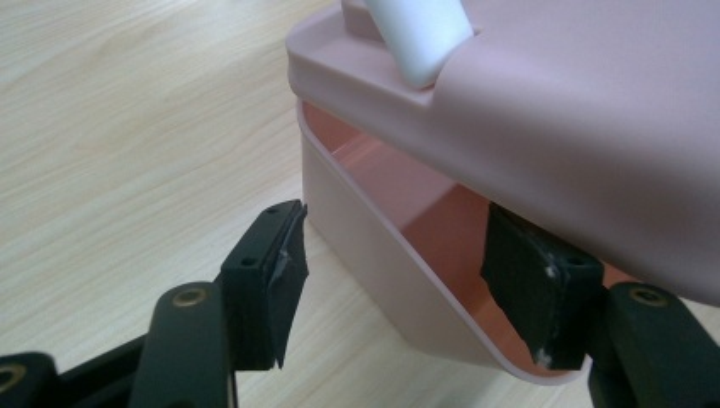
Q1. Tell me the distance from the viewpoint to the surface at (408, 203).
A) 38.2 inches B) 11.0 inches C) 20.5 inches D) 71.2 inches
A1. B)

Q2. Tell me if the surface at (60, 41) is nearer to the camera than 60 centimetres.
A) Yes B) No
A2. A)

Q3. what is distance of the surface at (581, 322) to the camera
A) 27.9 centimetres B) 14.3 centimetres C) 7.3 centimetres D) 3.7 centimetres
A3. C)

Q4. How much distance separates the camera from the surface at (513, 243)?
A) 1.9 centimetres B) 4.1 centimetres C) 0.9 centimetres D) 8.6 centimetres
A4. D)

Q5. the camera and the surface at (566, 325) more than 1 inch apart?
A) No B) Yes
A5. B)

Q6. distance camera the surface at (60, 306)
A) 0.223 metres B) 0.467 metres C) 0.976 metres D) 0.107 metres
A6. A)

